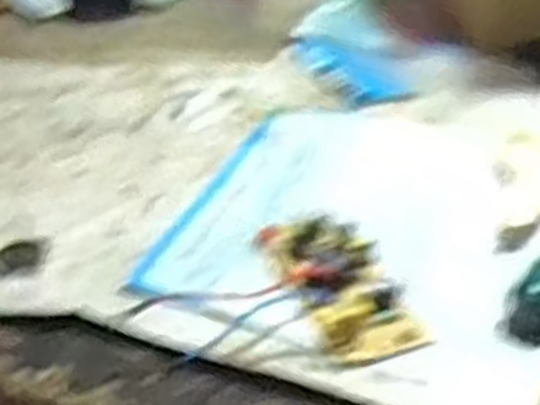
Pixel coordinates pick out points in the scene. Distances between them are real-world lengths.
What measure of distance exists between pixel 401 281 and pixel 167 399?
13.8 centimetres

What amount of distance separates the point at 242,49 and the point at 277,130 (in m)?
0.14

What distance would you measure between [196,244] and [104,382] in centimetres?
10.7

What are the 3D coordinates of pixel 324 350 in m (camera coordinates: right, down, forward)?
(0.025, 0.070, 0.465)

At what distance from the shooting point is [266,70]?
705mm

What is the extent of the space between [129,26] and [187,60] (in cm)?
7.0

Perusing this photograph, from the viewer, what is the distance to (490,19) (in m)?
0.69

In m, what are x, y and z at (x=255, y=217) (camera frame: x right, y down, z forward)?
(-0.008, 0.009, 0.555)

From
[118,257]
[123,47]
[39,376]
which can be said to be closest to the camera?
[39,376]

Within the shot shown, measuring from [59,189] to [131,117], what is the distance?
94mm

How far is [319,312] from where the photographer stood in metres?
0.48

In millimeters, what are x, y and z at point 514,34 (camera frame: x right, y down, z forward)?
(170, -117, 692)

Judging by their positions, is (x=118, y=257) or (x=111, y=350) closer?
(x=111, y=350)

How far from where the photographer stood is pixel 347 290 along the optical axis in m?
0.50

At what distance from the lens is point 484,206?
547 millimetres

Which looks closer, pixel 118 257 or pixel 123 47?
pixel 118 257

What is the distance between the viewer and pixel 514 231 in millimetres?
534

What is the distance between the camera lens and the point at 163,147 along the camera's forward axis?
2.015ft

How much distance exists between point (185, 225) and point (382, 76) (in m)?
0.21

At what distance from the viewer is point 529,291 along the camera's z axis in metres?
0.47

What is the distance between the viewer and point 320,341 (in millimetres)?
472

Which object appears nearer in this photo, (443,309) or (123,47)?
(443,309)

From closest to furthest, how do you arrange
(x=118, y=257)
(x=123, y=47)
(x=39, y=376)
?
1. (x=39, y=376)
2. (x=118, y=257)
3. (x=123, y=47)
